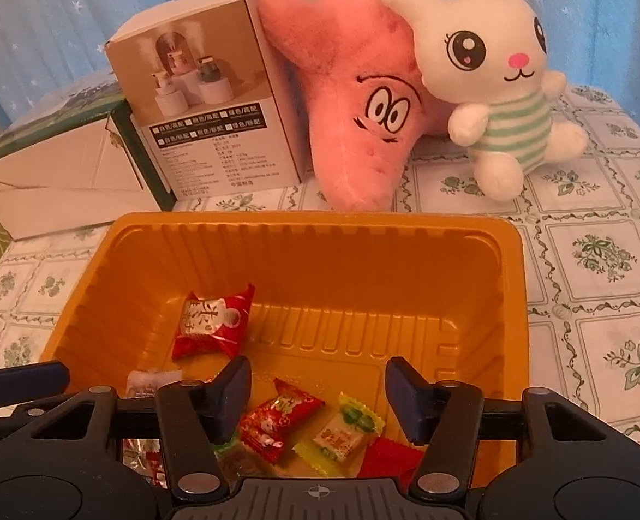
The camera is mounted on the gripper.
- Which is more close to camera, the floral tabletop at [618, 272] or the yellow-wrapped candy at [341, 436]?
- the yellow-wrapped candy
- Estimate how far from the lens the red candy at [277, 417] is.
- ~20.9 centimetres
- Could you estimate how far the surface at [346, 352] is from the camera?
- ~24.8 centimetres
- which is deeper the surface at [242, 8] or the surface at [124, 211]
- the surface at [124, 211]
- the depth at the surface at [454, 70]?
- ~25.4 centimetres
